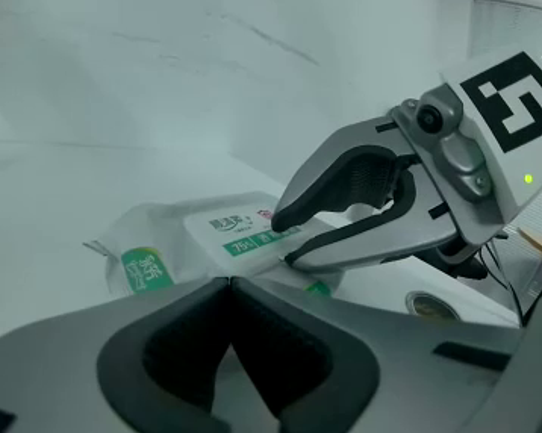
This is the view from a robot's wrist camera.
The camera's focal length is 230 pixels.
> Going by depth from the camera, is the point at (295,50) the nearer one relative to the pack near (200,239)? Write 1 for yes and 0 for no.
0
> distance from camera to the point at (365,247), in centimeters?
12.8 centimeters.
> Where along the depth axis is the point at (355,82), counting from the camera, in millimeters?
869 millimeters.
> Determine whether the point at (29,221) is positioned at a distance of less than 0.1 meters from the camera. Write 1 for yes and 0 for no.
0
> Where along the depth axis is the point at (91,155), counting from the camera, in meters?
0.304 meters.
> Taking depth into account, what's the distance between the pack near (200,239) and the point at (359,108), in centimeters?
109.2 centimeters.
